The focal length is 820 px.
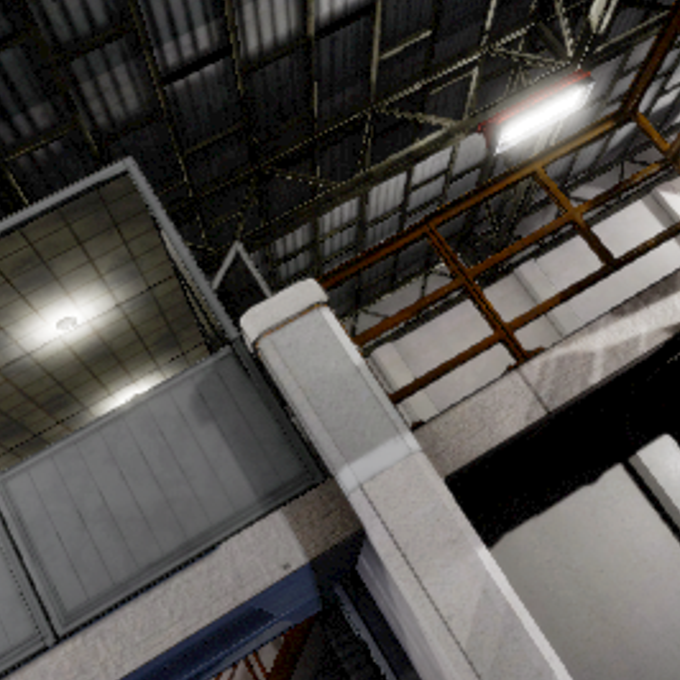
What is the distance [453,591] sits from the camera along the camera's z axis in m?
5.00

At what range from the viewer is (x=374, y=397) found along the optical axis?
5.41 m

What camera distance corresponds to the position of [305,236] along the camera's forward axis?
46.6ft

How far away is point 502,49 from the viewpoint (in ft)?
39.0

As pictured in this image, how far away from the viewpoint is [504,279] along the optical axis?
19.0 m

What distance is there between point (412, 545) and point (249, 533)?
1.09 metres

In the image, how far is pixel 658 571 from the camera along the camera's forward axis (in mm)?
8825

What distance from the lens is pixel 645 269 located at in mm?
19154

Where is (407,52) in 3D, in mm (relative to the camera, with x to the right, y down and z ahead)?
(909, -3906, 11124)

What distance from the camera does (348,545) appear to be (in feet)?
19.5

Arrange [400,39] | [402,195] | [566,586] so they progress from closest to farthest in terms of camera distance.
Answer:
[566,586]
[400,39]
[402,195]

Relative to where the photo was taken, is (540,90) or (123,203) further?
(540,90)

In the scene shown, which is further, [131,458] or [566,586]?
[566,586]

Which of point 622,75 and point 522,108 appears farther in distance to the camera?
point 622,75

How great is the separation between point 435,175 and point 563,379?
9.82 meters

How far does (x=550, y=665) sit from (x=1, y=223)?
495 cm

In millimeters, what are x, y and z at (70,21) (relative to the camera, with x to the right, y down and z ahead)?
(-2518, -2964, 7545)

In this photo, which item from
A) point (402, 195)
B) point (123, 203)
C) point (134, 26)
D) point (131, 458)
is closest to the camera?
point (131, 458)

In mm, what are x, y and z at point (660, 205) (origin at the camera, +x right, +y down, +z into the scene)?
(7626, -3200, 19695)

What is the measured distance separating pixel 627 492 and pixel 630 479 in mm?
148

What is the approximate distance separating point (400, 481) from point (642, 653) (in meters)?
4.89

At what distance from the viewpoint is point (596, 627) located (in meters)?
8.62

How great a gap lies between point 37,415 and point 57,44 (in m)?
4.07
